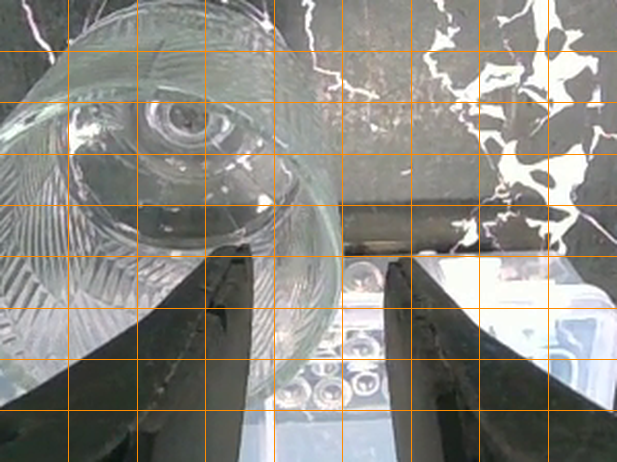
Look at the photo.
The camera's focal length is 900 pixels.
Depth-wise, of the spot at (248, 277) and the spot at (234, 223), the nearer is the spot at (248, 277).
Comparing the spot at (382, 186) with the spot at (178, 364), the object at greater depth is the spot at (382, 186).
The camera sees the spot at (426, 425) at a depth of 9.7 centimeters.
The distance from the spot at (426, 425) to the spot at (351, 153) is 17.7 centimeters.
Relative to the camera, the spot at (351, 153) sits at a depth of 26.9 centimeters.
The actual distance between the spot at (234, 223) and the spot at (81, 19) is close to 7.5 centimeters.
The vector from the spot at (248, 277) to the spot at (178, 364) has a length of 5.1 centimeters.
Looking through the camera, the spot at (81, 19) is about 24.7 centimeters away.
